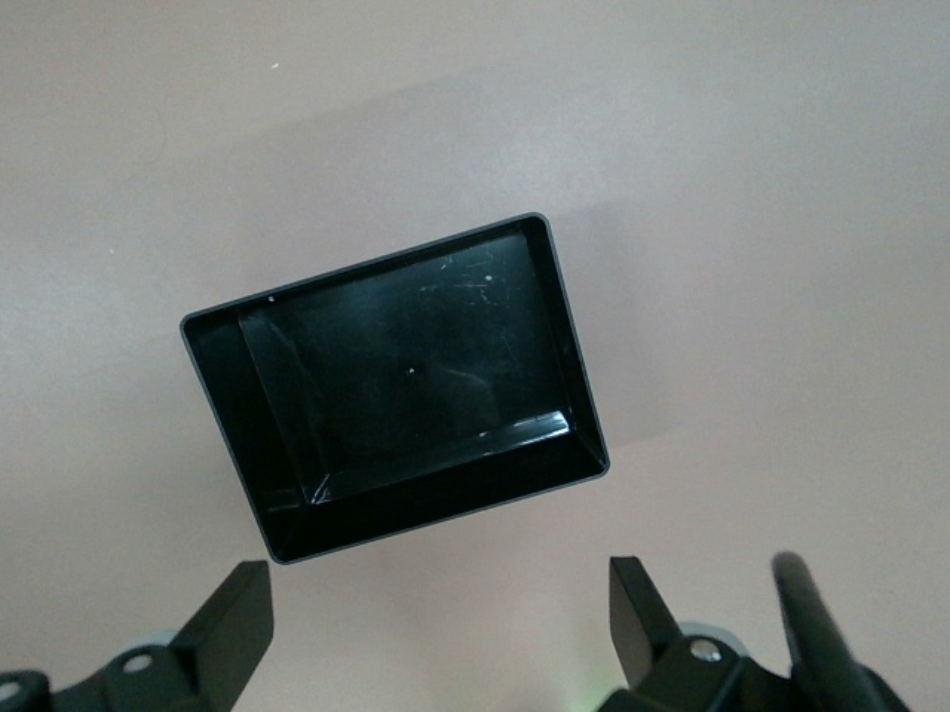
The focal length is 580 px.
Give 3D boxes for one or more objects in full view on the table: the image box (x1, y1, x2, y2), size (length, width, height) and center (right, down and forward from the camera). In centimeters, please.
black plastic tray: [181, 214, 609, 562]; [30.9, 22.9, 11.5]; [-5.8, 2.4, 52.7] cm

